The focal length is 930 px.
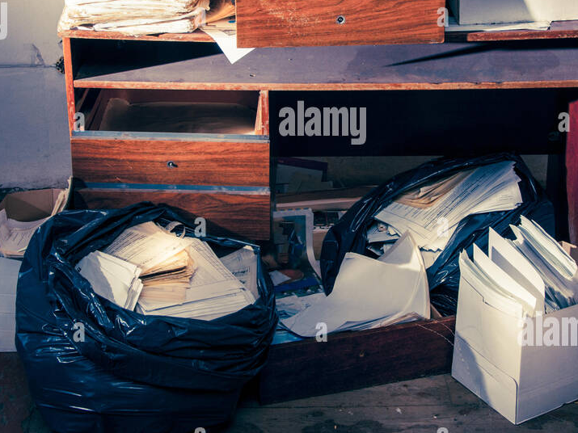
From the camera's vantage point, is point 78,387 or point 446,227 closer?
point 78,387

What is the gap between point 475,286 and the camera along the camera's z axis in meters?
2.26

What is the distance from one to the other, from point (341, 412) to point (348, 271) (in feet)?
1.15

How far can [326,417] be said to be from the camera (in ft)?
7.57

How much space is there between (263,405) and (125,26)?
3.31 ft

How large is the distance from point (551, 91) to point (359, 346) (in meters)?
1.04

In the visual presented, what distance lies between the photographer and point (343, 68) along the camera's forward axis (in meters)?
2.43

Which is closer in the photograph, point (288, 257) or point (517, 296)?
point (517, 296)

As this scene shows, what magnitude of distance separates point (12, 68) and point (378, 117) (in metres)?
1.34

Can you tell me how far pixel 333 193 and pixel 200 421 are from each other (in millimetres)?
1121

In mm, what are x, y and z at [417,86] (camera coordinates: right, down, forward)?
(321, -325, 2307)

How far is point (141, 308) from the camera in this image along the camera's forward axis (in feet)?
7.15

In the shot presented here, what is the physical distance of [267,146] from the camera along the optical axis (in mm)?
2456

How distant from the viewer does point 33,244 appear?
228cm

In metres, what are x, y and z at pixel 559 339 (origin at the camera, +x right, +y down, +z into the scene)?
(0.64, 0.29, 2.22)

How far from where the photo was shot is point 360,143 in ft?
9.47

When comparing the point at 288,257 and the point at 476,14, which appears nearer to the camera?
the point at 476,14

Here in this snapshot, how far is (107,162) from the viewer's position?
252 cm

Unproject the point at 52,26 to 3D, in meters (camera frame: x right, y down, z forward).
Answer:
(-0.82, -0.66, 3.24)

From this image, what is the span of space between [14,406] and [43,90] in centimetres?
133

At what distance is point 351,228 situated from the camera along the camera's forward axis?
270 centimetres
